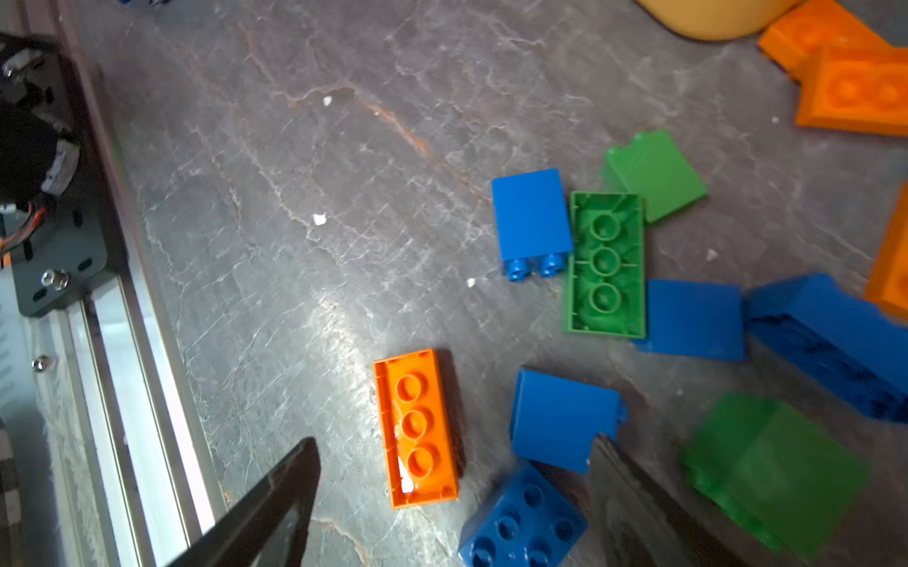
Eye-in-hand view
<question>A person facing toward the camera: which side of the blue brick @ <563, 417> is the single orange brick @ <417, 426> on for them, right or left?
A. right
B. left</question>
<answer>A</answer>
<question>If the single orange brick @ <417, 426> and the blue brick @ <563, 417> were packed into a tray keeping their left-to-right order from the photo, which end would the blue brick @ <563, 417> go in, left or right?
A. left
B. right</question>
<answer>B</answer>
